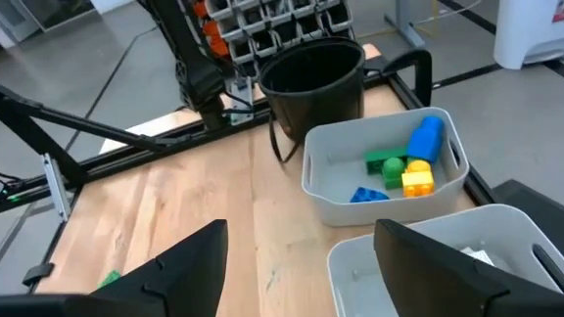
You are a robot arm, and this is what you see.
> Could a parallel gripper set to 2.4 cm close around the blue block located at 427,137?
No.
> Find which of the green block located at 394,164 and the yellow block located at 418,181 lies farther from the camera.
The green block.
